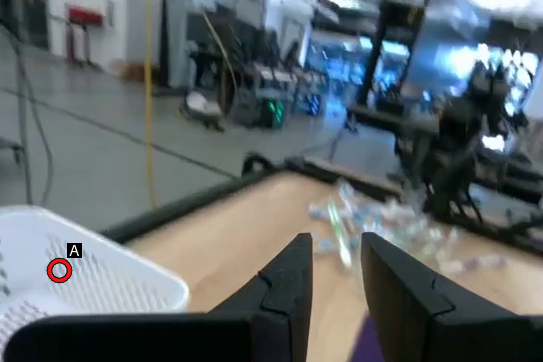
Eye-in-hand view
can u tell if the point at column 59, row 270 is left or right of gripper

left

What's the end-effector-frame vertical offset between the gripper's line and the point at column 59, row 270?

down: 4.5 inches

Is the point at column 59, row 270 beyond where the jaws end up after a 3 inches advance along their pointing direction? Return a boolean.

true

